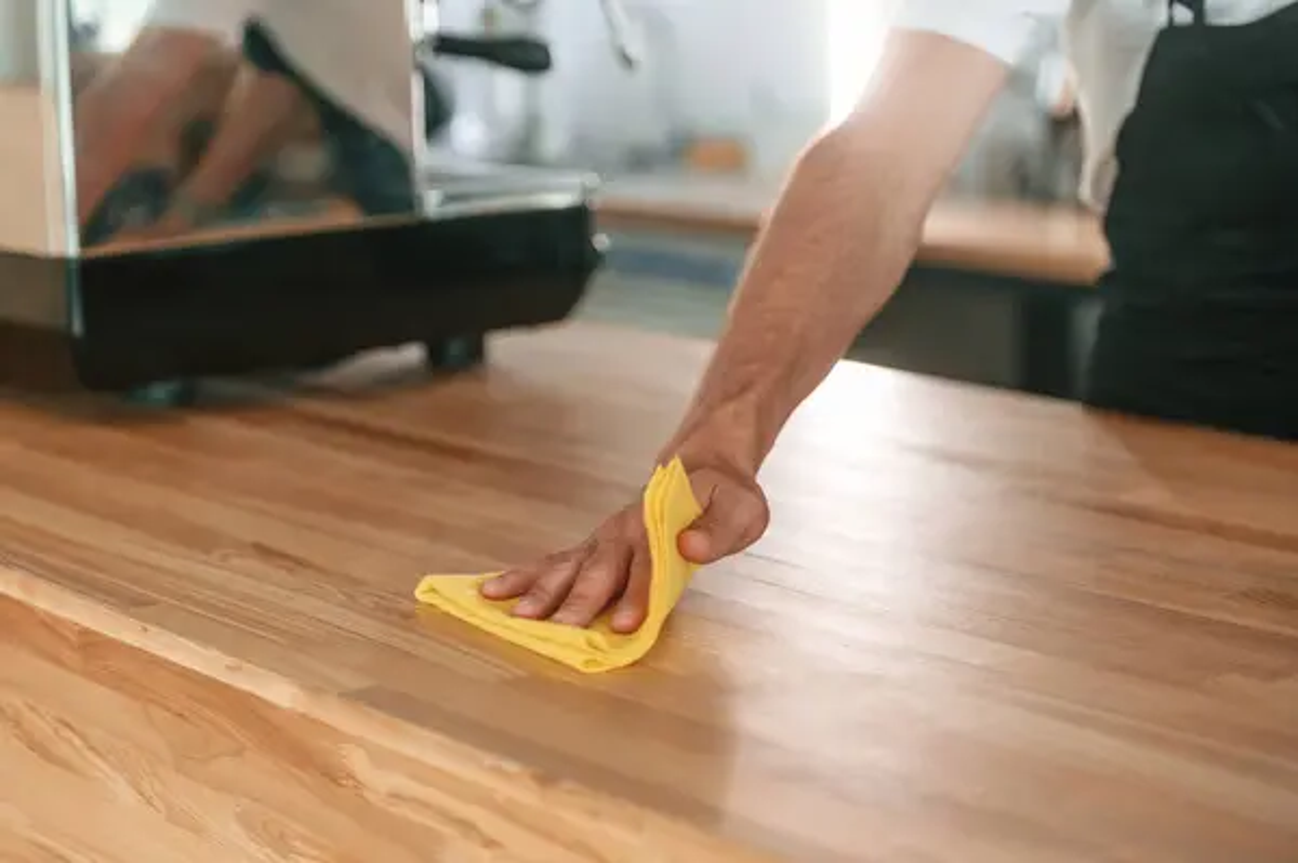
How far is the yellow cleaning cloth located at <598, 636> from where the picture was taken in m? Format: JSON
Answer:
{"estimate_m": 1.56}
